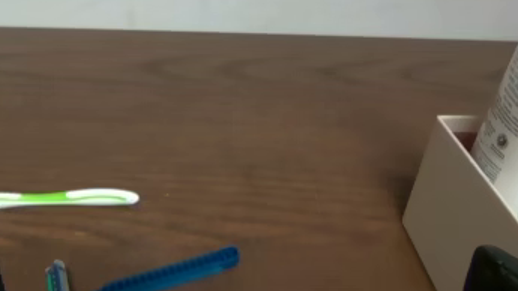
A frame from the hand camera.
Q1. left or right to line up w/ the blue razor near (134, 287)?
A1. Left

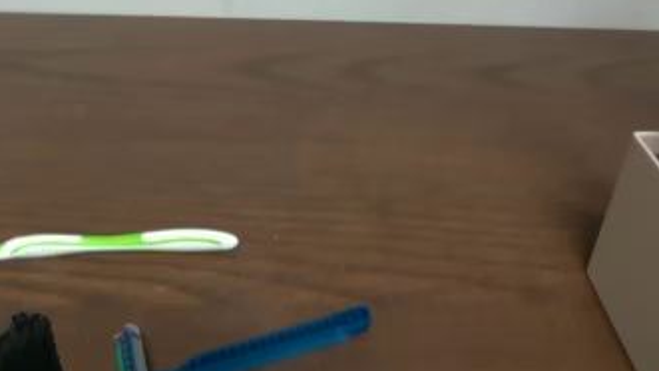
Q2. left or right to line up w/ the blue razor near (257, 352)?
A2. Left

